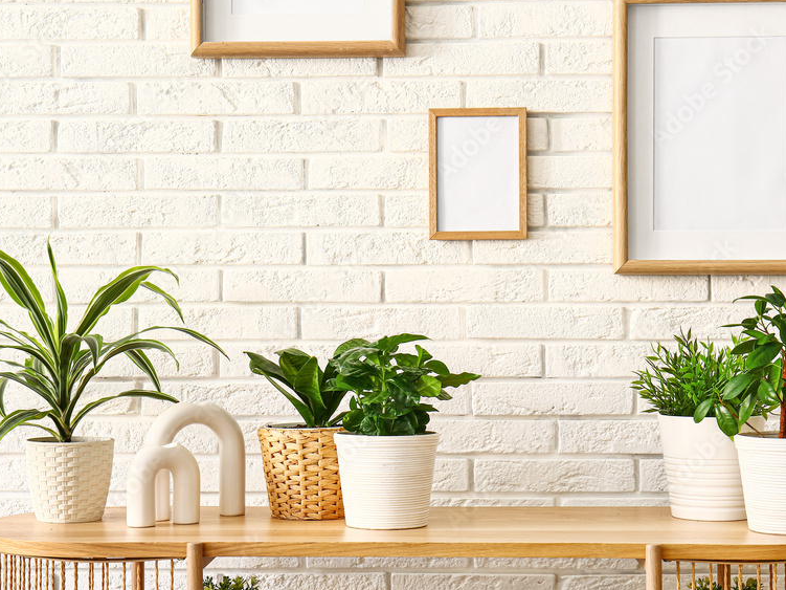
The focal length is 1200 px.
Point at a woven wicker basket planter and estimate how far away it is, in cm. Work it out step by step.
Pixel: (301, 473)
Edge pixels: (283, 424), (319, 520)
Span in pixels = √((319 − 283)² + (520 − 424)²) = 103 px
Physical span ≈ 14.1 cm
Distance from the camera = focal length × physical span ÷ span in pixels = 1200 × 14.1 ÷ 103 = 164.3 cm
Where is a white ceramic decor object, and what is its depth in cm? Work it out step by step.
Pixel: (225, 445)
Edge pixels: (176, 405), (240, 515)
Span in pixels = √((240 − 176)² + (515 − 405)²) = 127 px
Physical span ≈ 17.8 cm
Distance from the camera = focal length × physical span ÷ span in pixels = 1200 × 17.8 ÷ 127 = 168.2 cm
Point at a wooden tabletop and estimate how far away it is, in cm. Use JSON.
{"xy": [430, 538], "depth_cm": 154.4}
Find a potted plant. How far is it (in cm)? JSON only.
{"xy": [784, 386], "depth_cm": 156.8}
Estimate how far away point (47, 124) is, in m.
1.878
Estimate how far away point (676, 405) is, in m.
1.693
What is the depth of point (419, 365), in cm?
161.7
